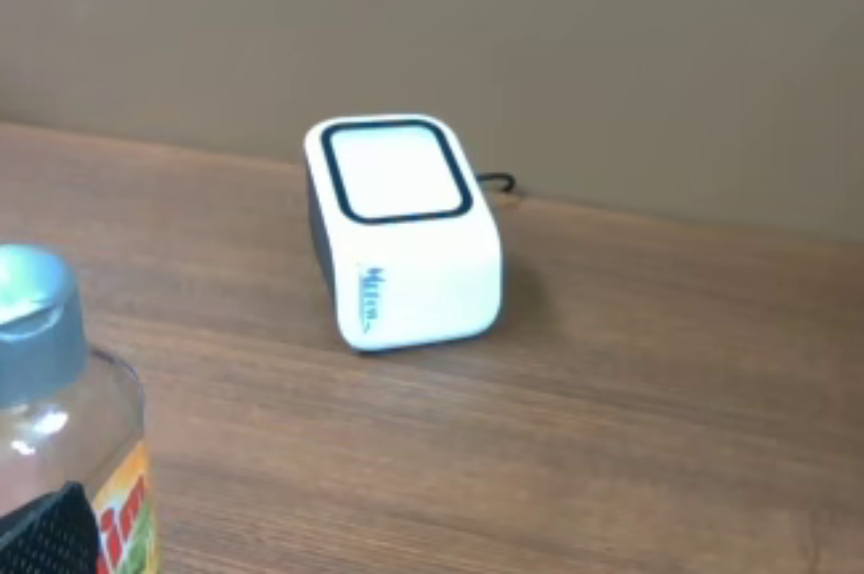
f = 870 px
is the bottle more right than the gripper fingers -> No.
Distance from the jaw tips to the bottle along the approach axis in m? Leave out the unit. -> 0.077
